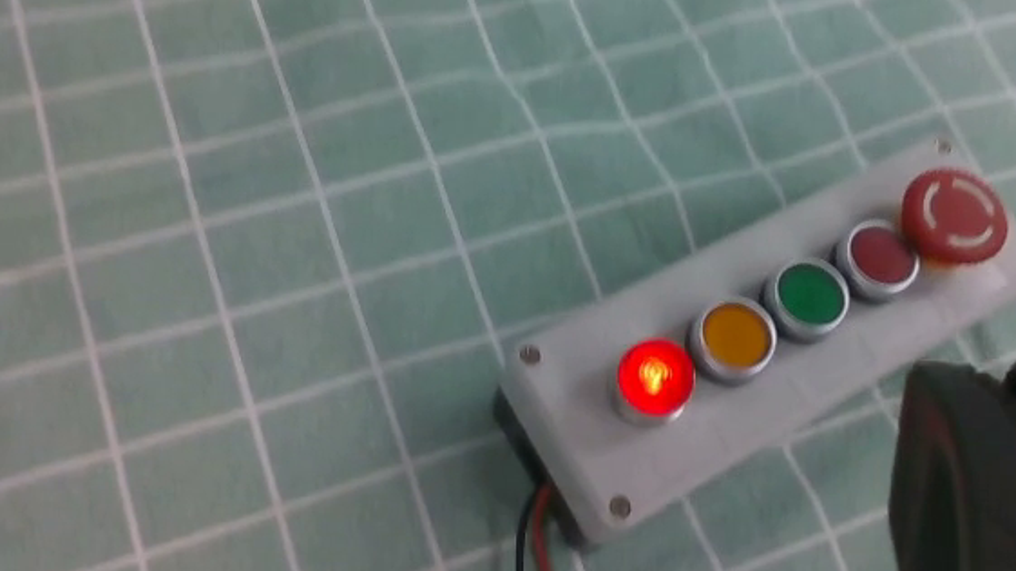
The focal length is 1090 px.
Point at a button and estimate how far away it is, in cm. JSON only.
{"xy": [955, 225], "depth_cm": 39.0}
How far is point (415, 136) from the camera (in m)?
0.46
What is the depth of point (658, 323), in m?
0.38
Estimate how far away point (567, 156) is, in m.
0.47
